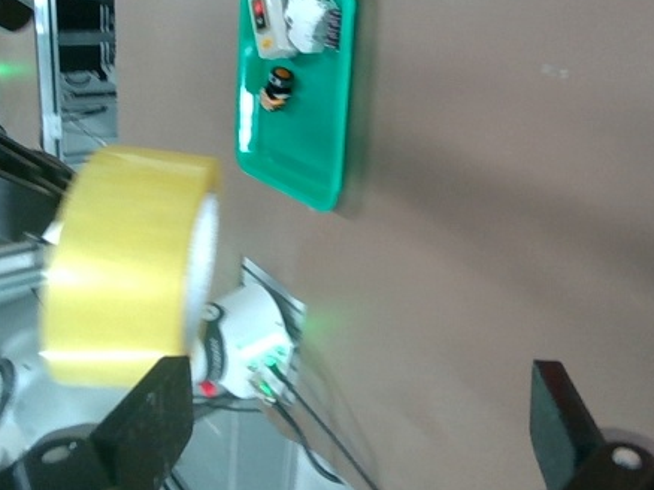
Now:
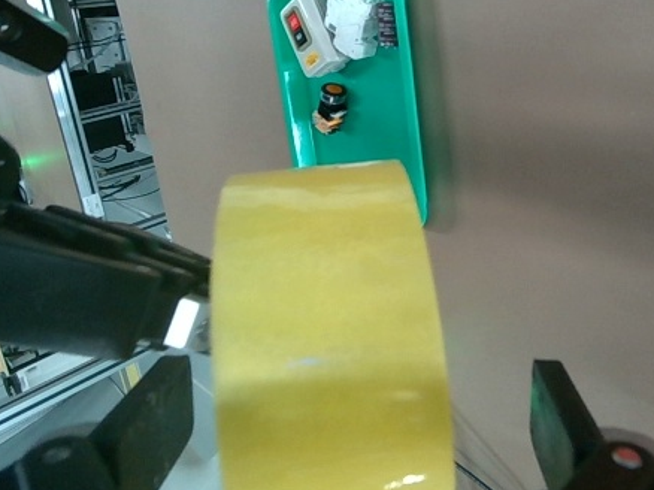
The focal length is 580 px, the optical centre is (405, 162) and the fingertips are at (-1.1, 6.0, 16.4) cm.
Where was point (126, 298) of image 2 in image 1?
[24, 204]
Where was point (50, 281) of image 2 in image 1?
out of view
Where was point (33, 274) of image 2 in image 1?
out of view
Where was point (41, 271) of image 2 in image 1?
out of view
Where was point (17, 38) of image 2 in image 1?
out of view
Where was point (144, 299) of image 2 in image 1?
[35, 207]
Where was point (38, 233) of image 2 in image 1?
out of view
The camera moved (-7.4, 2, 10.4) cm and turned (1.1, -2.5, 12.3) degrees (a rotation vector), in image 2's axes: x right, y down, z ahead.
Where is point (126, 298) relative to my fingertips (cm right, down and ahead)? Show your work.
In image 1: (24, 204)
Lens distortion: small
With the camera's turn undone = (24, 204) rotated by (-1.1, 2.5, -12.3) degrees = (76, 290)
Parallax in x = 76 - 126 = -50 px
Pixels from centre = 76 - 405 = -329 px
Depth = (focal length · move right - pixels from centre · move ahead) / parallax = (580 · (-7.4) - (-329) · 10.4) / (-50) = (-4292 - (-3421.6)) / (-50) = -870.4 / (-50) = 17.4 cm
Right of the camera = (x - centre x) · depth / focal length = (126 - 405) · 17.4 / 580 = -8.4 cm
Down from the camera = (y - centre y) · depth / focal length = (298 - 162) · 17.4 / 580 = 4.1 cm
Offset = (right, down, depth) - fingertips = (-8.4, 4.1, 17.4) - (-1.1, 6.0, 16.4) = (-7.3, -1.9, 1.0) cm
Would closing now pinch that exact spot? no
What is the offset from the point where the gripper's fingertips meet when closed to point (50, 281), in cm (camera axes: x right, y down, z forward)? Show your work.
In image 1: out of view, so can't triangulate
Depth by eye ≈ 16.5 cm
Right of the camera = (x - centre x) · depth / focal length = (50 - 405) · 16.5 / 580 = -10.1 cm
Down from the camera = (y - centre y) · depth / focal length = (281 - 162) · 16.5 / 580 = 3.4 cm
Offset = (right, down, depth) - fingertips = (-10.1, 3.4, 16.5) - (-1.1, 6.0, 16.4) = (-9.0, -2.6, 0.1) cm
Would closing now pinch that exact spot? no
